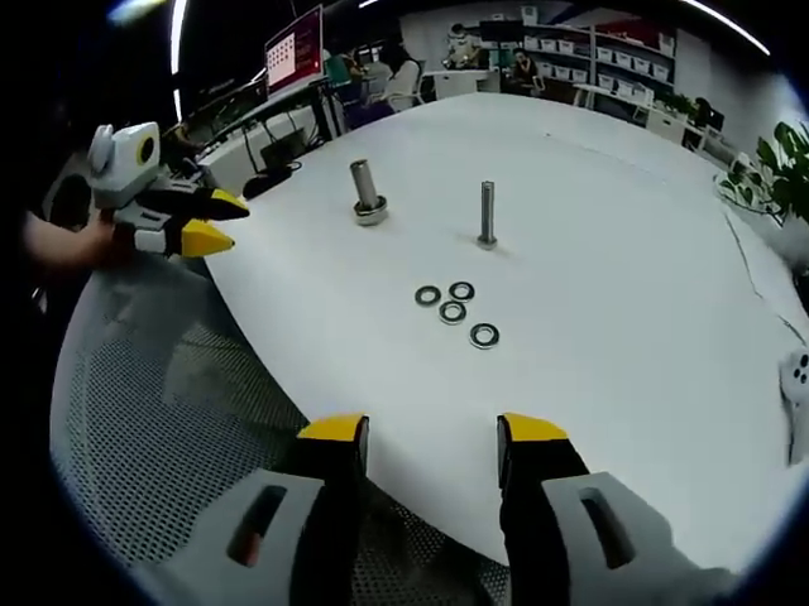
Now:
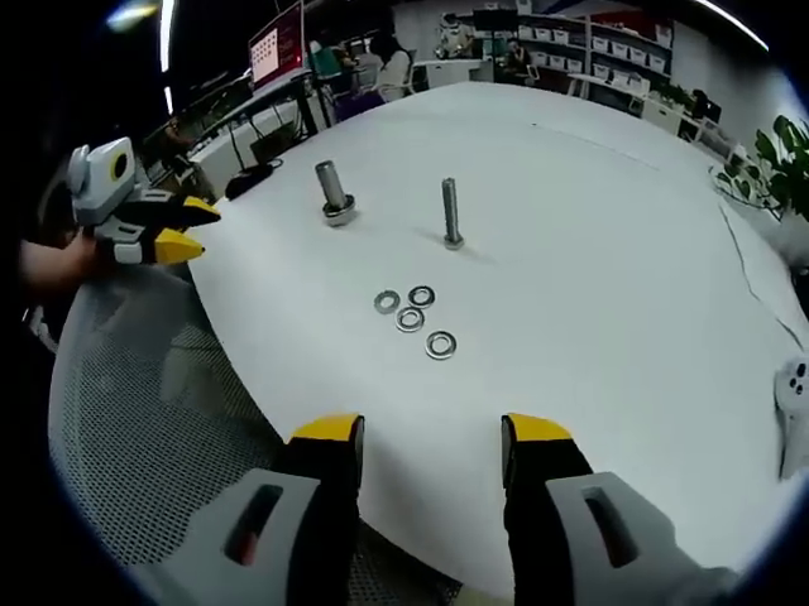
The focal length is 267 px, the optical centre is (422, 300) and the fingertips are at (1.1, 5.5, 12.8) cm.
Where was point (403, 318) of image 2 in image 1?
[446, 311]
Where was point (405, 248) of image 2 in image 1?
[440, 247]
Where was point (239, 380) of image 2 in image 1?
[261, 374]
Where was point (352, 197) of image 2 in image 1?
[383, 198]
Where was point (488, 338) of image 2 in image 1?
[527, 330]
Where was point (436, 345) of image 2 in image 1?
[480, 336]
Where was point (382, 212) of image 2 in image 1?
[414, 213]
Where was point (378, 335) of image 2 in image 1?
[417, 328]
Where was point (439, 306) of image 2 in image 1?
[479, 300]
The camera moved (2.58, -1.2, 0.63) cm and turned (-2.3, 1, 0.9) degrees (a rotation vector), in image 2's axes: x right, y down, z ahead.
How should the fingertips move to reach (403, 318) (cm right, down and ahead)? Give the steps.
Match in image 1: (446, 311)
Lens distortion: small
Corrected for the turn = (446, 311) rotated by (2.3, -1, -0.9) degrees = (441, 300)
Parallax in x = 441 - 403 = 38 px
Pixels from centre = 441 - 422 = 19 px
Depth = (focal length * move right - pixels from centre * move ahead) / parallax = (267 * 2.58 - 19 * 0.63) / 38 = (688.86 - 11.97) / 38 = 676.89 / 38 = 17.8 cm
Right of the camera = (x - centre x) * depth / focal length = (403 - 422) * 17.8 / 267 = -1.3 cm
Down from the camera = (y - centre y) * depth / focal length = (318 - 300) * 17.8 / 267 = 1.2 cm
From the fingertips = (right, down, depth) - fingertips = (-1.3, 1.2, 17.8) - (1.1, 5.5, 12.8) = (-2.4, -4.3, 5.0) cm
Between the fingers? no
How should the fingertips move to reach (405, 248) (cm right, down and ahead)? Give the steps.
Match in image 1: (440, 247)
Lens distortion: small
Corrected for the turn = (440, 247) rotated by (2.3, -1, -0.9) degrees = (435, 236)
Parallax in x = 435 - 405 = 30 px
Pixels from centre = 435 - 422 = 13 px
Depth = (focal length * move right - pixels from centre * move ahead) / parallax = (267 * 2.58 - 13 * 0.63) / 30 = (688.86 - 8.19) / 30 = 680.67 / 30 = 22.7 cm
Right of the camera = (x - centre x) * depth / focal length = (405 - 422) * 22.7 / 267 = -1.4 cm
Down from the camera = (y - centre y) * depth / focal length = (248 - 300) * 22.7 / 267 = -4.4 cm
From the fingertips = (right, down, depth) - fingertips = (-1.4, -4.4, 22.7) - (1.1, 5.5, 12.8) = (-2.5, -9.9, 9.9) cm
Between the fingers? no
